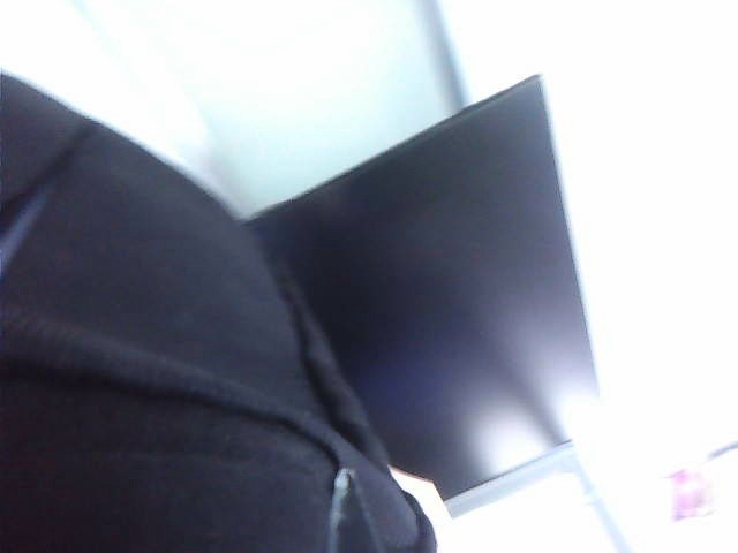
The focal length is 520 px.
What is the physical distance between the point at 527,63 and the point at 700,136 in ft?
0.755

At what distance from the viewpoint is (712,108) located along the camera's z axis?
1.856ft

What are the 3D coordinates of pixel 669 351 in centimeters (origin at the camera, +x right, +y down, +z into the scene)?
(43.5, 11.1, 78.8)

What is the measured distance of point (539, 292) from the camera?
568 mm

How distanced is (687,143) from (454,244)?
1.001ft

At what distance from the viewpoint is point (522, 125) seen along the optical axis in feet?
1.455

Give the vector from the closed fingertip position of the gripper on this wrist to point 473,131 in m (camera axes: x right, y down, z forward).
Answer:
(0.089, -0.161, 0.345)

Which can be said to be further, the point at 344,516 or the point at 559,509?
the point at 559,509

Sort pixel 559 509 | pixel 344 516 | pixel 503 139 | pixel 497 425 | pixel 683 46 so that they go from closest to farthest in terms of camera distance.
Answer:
pixel 344 516, pixel 503 139, pixel 683 46, pixel 497 425, pixel 559 509

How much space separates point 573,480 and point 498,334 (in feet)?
1.520

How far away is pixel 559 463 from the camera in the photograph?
0.933m

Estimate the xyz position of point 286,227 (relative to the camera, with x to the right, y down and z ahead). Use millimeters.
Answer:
(-82, -45, 463)

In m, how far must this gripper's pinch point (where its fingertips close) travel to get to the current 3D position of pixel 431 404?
0.578

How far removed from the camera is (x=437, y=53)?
518 millimetres

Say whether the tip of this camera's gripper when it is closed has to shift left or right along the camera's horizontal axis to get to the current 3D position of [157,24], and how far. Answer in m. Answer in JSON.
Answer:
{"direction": "left", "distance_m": 0.188}

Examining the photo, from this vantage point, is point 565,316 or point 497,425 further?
point 497,425

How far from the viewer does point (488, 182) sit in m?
0.473

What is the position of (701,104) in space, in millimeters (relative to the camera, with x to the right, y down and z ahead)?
(345, -186, 561)

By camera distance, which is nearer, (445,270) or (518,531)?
(445,270)

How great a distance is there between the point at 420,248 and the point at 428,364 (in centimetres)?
16.8

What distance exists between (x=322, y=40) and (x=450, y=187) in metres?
0.183

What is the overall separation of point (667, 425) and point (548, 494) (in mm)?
235

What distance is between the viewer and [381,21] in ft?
1.598

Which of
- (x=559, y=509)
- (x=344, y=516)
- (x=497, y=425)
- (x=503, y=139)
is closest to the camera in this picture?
(x=344, y=516)

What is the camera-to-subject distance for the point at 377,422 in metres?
0.656

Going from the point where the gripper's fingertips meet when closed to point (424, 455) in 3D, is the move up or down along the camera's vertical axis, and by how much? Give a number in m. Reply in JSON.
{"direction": "down", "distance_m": 0.206}

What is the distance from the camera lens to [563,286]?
57.0cm
